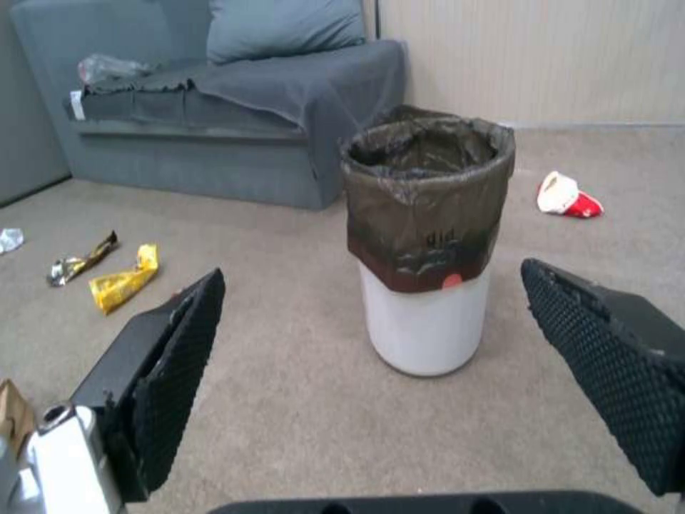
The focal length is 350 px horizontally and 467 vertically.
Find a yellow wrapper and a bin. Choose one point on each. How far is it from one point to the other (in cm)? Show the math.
Yellow wrapper: pixel (113, 290), depth ≈ 80.4 cm
Bin: pixel (446, 186), depth ≈ 42.4 cm
Gap in the image plane ≈ 66.2 cm
Depth gap = 80.4 − 42.4 = 38.0 cm
Distance = √(gap in the image plane² + depth gap²) = √(66.2² + 38.0²) = 76.3 cm
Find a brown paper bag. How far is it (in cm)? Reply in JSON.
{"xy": [18, 422], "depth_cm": 56.6}
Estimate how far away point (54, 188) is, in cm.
164.7
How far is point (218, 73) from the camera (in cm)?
115.7
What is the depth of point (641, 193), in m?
0.933
